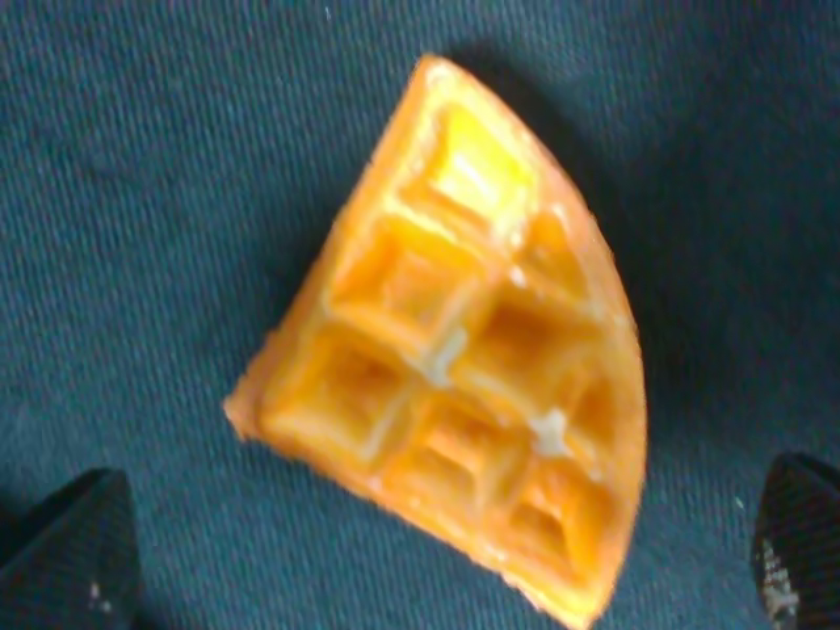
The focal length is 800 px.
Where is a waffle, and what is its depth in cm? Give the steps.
Location: (450, 364)
Edges: (327, 239), (645, 423)
Apparent size = √((645 − 327)² + (423 − 239)²) = 367 px
Actual size ≈ 6.9 cm
Depth = focal length × actual size ÷ apparent size = 800 × 6.9 ÷ 367 = 15.0 cm
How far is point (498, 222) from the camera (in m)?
0.150
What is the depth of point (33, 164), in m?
0.172
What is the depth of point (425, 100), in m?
0.149
